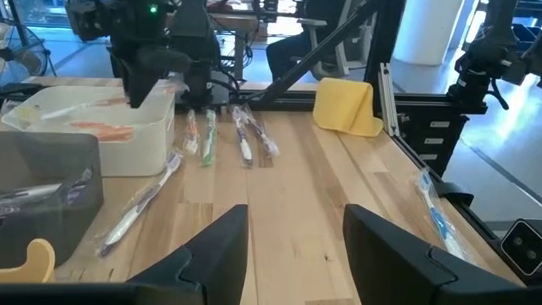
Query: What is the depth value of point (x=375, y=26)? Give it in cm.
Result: 61.9 centimeters
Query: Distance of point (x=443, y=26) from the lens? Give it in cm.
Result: 379.1 centimeters
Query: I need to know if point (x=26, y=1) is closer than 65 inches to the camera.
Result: no
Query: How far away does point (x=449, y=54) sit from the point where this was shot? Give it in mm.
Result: 4255 millimeters
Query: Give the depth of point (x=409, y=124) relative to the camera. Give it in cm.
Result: 72.2 centimeters
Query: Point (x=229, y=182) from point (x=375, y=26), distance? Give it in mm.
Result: 417 millimeters
